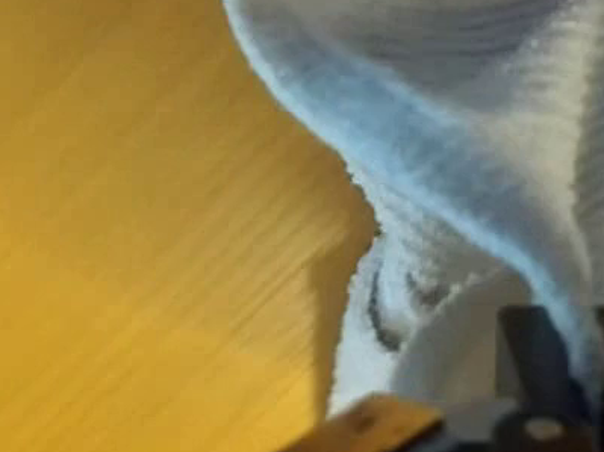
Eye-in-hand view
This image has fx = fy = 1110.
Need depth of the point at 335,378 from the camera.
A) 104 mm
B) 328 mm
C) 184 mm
B) 328 mm
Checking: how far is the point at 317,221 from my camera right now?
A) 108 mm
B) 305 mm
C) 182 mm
B) 305 mm
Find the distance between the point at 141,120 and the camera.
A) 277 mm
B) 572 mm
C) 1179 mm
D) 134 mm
A) 277 mm
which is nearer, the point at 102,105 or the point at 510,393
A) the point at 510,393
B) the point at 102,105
A) the point at 510,393
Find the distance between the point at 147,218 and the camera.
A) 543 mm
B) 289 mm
B) 289 mm
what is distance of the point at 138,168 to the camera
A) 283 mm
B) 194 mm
A) 283 mm
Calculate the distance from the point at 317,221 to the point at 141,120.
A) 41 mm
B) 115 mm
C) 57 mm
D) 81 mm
C) 57 mm
